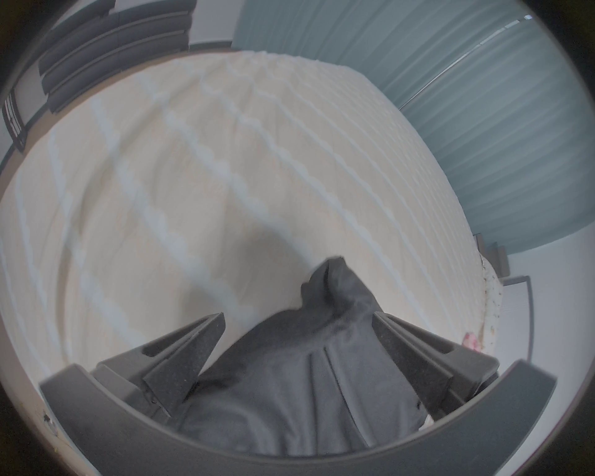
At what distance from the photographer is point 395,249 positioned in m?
0.22

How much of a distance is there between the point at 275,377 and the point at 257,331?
48 millimetres

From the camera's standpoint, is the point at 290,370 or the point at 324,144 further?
the point at 324,144

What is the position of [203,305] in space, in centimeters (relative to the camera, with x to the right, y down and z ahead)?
(-6.8, 5.0, 10.3)

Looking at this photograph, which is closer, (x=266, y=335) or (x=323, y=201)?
(x=266, y=335)

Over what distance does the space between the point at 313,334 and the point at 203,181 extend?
159 mm

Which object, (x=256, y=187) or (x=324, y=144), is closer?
(x=256, y=187)

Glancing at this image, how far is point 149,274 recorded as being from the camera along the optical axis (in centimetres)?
9.0

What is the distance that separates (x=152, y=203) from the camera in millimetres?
100

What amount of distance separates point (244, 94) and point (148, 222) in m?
0.21

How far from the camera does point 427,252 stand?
0.27m

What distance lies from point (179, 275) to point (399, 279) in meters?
0.26

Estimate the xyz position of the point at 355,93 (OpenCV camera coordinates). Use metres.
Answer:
(0.184, -0.449, 0.377)

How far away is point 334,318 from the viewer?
0.433 feet

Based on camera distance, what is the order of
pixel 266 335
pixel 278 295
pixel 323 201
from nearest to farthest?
pixel 266 335 → pixel 278 295 → pixel 323 201

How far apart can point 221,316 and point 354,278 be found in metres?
0.12

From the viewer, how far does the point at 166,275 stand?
96mm

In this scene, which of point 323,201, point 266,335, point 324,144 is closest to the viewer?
point 266,335

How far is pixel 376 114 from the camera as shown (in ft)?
1.26

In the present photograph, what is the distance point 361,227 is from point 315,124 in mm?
173

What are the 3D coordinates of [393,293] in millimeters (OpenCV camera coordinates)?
(132, 76, 193)

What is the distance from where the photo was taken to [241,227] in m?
0.13

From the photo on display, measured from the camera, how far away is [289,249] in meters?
0.14
